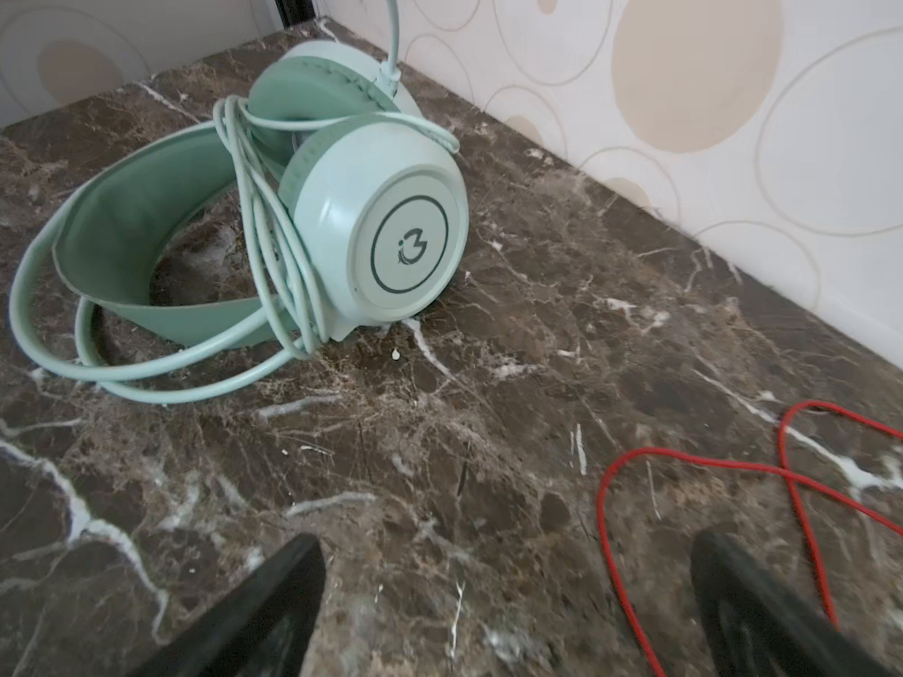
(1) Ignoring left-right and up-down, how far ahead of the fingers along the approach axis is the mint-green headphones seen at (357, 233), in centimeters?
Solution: 10.8 cm
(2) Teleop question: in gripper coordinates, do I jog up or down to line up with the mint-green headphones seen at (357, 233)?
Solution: up
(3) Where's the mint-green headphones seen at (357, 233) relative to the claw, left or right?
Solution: left
